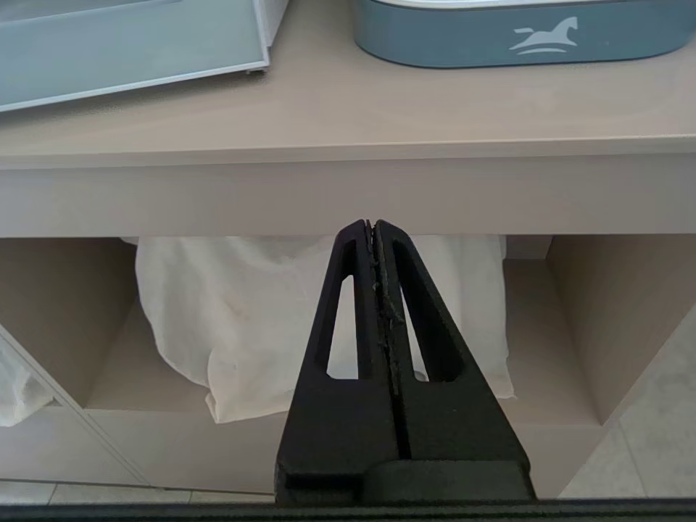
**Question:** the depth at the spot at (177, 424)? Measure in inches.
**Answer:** Estimated at 30.6 in.

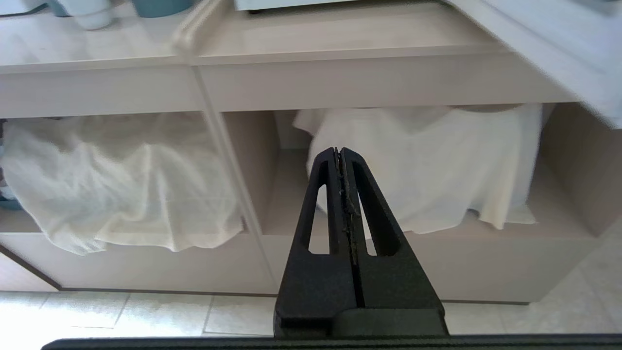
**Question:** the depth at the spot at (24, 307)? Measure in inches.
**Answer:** Estimated at 46.4 in.

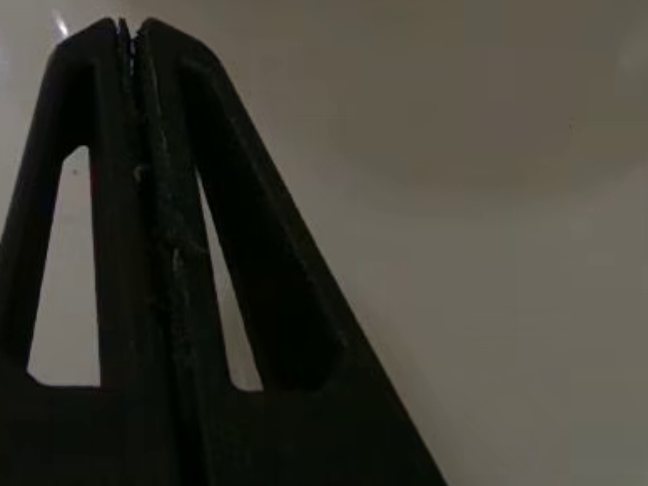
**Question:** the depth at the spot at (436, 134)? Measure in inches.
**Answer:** Estimated at 6.7 in.

